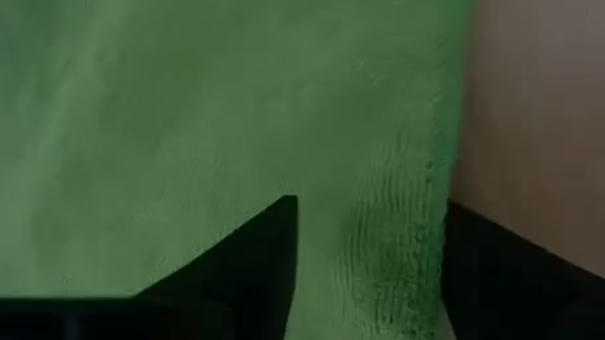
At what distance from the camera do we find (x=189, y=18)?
14.1 cm

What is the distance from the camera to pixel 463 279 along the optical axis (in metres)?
0.086

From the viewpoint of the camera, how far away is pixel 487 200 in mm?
112

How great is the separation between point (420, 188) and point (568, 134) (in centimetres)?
3.9

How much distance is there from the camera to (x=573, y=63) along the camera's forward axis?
100 millimetres

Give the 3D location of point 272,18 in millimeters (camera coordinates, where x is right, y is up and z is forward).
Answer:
(-9, 45, 127)

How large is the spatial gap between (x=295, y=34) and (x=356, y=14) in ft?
0.063

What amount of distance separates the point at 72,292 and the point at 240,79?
0.354ft

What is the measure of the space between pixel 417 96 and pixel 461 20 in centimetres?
2.2

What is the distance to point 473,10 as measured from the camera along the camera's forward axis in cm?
10.7

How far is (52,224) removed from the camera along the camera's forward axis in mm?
175

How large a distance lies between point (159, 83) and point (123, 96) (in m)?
0.016

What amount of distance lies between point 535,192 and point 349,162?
49mm

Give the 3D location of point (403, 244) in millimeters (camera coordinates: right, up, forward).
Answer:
(27, -20, 116)

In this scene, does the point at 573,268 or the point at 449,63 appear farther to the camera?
the point at 449,63

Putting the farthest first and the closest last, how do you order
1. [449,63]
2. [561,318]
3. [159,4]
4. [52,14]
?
1. [52,14]
2. [159,4]
3. [449,63]
4. [561,318]

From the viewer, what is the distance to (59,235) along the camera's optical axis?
0.570 ft

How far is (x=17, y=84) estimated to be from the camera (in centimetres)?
18.2

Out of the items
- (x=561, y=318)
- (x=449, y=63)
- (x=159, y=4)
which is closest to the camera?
(x=561, y=318)

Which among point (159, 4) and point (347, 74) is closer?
point (347, 74)

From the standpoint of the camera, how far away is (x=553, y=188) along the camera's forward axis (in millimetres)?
105

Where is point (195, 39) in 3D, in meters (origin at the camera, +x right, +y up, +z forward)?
(-0.035, 0.043, 0.141)
